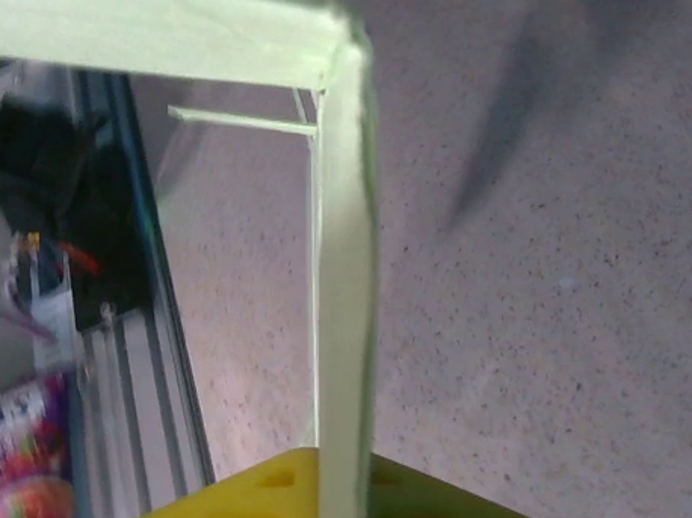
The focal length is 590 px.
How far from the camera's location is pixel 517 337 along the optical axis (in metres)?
0.41

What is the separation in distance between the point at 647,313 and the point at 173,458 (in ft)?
1.15

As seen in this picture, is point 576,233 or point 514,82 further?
point 514,82

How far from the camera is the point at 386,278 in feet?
1.49

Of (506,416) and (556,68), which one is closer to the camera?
(506,416)

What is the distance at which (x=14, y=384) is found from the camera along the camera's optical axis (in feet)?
1.58

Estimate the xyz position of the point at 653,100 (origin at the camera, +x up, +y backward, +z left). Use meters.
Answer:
(0.122, -0.462, -0.236)

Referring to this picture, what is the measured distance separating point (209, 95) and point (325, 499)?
57.2cm

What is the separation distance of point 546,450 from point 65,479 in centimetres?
34.3

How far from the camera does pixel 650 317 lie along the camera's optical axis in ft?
1.29

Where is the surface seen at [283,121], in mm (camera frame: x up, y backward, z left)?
(128, -548, 59)

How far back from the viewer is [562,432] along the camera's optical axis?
37.8cm

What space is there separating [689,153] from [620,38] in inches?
4.82

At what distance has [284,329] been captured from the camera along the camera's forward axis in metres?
0.46

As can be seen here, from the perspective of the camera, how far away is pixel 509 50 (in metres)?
0.52

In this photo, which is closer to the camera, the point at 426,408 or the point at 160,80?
the point at 426,408

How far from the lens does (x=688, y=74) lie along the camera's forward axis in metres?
0.46
